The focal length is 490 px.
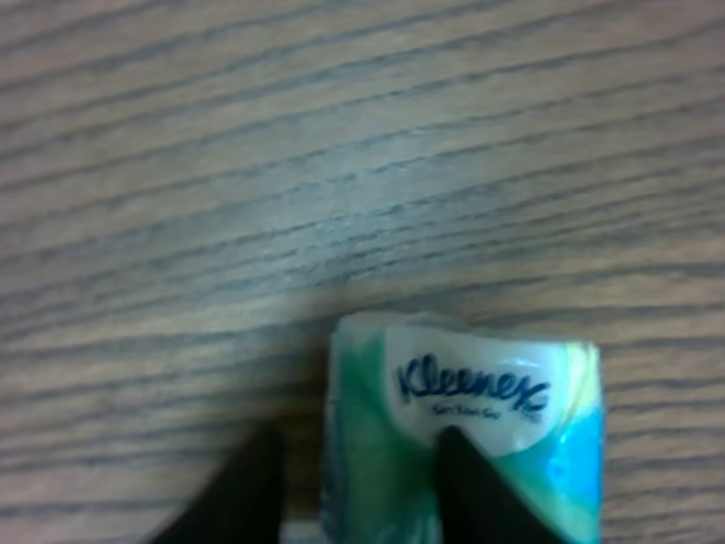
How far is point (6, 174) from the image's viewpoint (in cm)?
11.7

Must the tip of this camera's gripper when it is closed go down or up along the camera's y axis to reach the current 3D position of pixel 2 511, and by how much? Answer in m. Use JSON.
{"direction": "down", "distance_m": 0.019}

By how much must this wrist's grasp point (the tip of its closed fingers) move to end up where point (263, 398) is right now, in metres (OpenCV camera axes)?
(-0.024, -0.006, 0.018)

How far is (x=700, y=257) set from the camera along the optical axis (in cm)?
11.6

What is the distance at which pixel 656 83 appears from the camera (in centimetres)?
11.9

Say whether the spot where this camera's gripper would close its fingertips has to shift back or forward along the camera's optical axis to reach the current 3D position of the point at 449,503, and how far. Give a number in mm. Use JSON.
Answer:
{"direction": "back", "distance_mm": 18}

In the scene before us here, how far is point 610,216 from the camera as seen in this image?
4.58 inches

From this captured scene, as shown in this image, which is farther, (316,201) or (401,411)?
(316,201)

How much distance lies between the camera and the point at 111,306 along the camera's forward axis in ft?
0.374

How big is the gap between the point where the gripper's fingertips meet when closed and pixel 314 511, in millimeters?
28

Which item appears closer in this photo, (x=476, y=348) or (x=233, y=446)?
(x=476, y=348)

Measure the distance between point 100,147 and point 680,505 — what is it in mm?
160

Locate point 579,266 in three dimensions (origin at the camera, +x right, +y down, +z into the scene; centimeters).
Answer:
(5.2, -0.1, 11.5)

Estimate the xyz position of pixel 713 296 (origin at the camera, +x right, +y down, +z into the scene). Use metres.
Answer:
(0.085, 0.006, 0.115)

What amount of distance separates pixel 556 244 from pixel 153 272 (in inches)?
3.75

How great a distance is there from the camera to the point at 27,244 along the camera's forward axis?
0.115 metres

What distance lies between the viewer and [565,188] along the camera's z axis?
117 mm

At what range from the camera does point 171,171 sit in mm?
117

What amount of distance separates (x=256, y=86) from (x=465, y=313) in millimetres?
74

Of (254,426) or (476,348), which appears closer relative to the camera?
(476,348)

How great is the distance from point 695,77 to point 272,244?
0.113 meters

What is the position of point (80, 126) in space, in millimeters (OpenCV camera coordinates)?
(-67, -35, 118)

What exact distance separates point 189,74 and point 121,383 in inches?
2.93

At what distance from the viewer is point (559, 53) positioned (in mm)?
120

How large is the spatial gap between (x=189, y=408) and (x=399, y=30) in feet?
0.338
